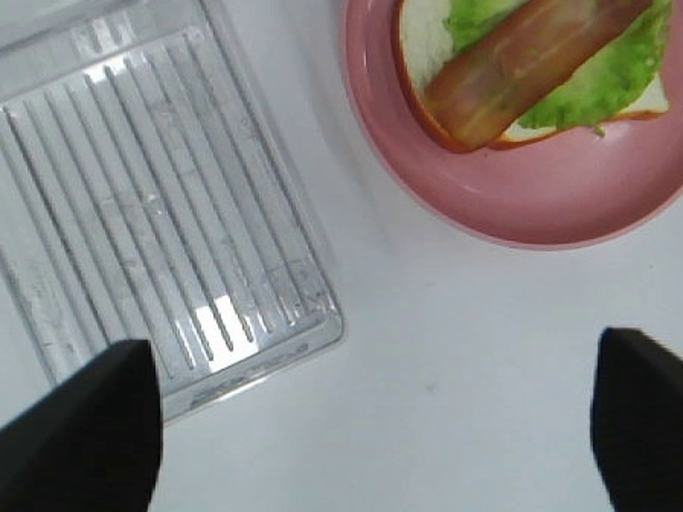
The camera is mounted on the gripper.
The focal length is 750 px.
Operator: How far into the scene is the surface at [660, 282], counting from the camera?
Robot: I'd estimate 0.418m.
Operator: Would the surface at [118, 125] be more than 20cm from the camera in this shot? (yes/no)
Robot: yes
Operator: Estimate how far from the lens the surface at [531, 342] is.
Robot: Somewhere near 0.416m.
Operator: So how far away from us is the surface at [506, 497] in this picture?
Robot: 0.417m from the camera.
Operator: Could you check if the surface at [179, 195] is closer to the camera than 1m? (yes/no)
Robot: yes
